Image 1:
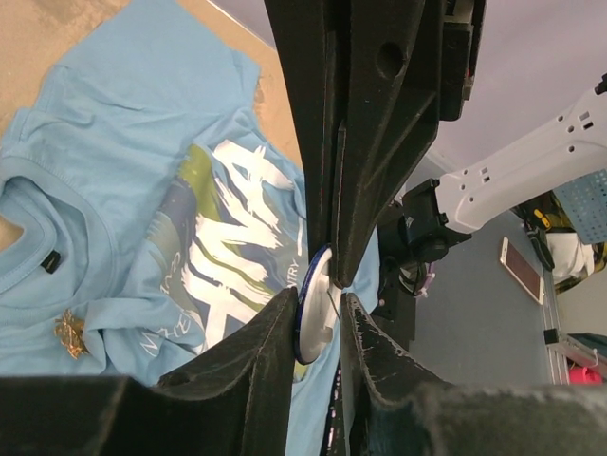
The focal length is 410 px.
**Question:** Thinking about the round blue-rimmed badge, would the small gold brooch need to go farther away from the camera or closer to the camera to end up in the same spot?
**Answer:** Closer

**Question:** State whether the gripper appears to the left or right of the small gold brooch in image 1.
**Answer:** Right

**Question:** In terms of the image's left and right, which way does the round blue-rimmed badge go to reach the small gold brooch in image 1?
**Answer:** Left

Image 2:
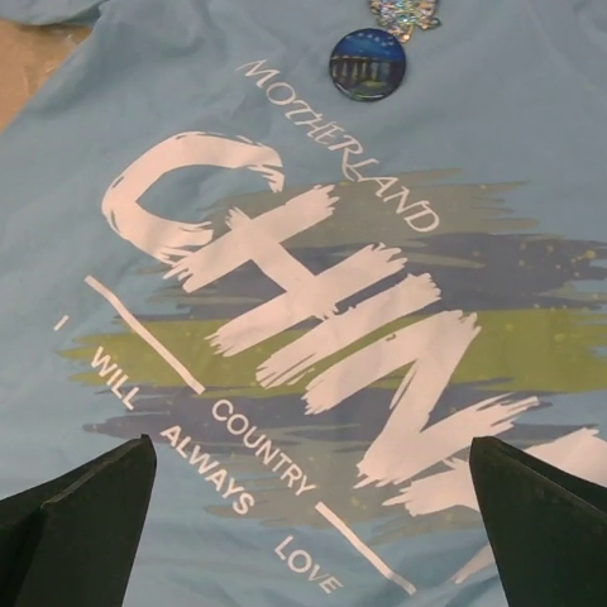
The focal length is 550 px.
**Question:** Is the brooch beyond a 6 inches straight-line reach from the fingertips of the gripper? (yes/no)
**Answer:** Yes

